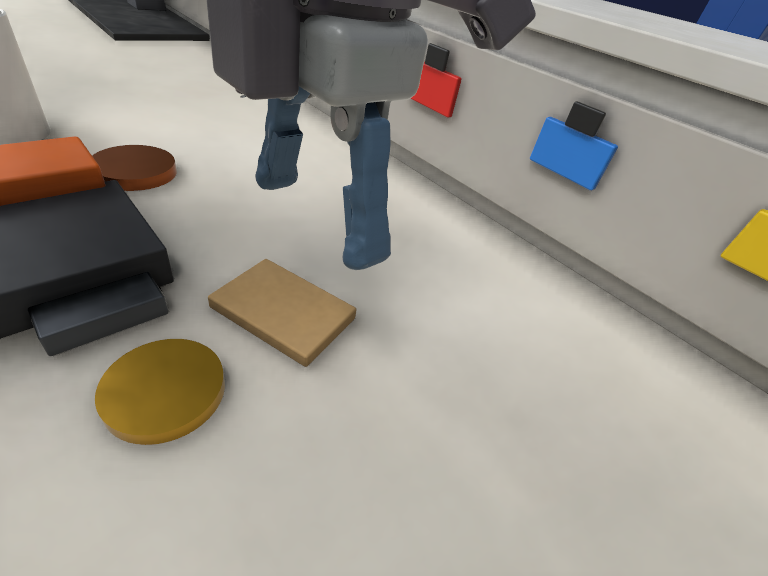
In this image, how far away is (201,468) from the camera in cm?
21.4

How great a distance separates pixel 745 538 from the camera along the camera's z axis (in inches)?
9.19

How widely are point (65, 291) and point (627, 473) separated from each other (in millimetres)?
370

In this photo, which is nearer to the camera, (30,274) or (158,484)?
(158,484)

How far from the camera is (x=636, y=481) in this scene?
24.9cm

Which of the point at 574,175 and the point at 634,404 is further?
the point at 574,175

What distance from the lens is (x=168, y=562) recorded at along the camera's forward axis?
0.183 meters

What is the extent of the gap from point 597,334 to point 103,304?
37.0 centimetres

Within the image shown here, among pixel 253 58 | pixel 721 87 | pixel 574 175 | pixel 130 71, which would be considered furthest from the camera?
pixel 130 71

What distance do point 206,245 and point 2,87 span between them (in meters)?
0.263

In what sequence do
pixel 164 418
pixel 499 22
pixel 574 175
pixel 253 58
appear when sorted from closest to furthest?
pixel 253 58 → pixel 499 22 → pixel 164 418 → pixel 574 175

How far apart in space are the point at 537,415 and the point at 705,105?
0.250 meters

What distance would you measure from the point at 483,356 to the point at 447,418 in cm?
6.4

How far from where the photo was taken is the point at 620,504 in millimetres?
236

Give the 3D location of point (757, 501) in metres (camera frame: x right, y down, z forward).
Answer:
(0.230, 0.132, 0.252)

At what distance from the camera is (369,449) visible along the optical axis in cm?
23.7

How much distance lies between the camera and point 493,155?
41.8 centimetres

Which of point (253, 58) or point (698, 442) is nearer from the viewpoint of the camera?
point (253, 58)

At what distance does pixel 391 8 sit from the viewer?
0.468 ft

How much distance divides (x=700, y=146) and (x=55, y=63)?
806 millimetres

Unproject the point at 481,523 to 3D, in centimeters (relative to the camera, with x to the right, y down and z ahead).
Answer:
(5.2, 12.5, 21.6)

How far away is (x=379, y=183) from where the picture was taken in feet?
0.596

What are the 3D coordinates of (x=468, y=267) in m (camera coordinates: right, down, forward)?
(0.080, -0.019, 0.386)
